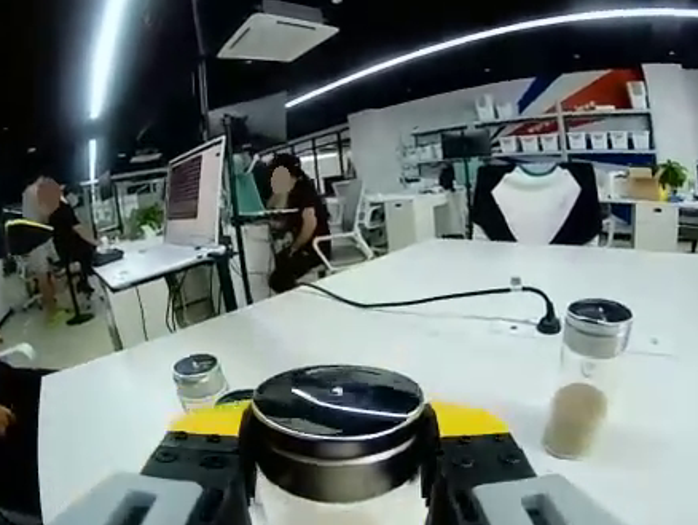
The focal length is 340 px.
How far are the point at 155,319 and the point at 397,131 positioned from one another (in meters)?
5.16

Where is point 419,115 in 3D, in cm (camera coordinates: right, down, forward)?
(128.3, -261.0, 549.7)

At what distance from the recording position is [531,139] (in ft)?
13.86

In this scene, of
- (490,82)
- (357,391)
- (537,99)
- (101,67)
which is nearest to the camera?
(357,391)

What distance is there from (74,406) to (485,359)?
537 mm

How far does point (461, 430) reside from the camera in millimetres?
81

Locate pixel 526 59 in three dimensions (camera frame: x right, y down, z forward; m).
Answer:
(2.848, -3.168, 4.045)

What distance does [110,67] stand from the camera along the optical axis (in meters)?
2.48

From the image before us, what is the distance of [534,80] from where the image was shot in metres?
4.10

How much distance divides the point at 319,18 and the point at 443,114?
3.37m

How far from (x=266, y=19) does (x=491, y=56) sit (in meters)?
3.72

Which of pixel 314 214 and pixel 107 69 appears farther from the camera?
pixel 107 69

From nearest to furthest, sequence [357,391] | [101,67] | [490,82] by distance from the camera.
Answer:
[357,391]
[101,67]
[490,82]

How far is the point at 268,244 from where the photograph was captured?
2.11m

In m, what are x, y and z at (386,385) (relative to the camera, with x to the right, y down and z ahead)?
(0.013, 0.041, 0.106)

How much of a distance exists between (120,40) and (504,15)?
4121 millimetres

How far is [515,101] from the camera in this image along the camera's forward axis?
14.513 feet

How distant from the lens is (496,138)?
183.75 inches

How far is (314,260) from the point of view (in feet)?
6.91

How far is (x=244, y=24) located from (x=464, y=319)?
299.4 cm

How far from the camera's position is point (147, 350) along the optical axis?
0.48 meters

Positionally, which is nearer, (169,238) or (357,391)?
(357,391)

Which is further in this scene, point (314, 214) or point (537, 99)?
point (537, 99)
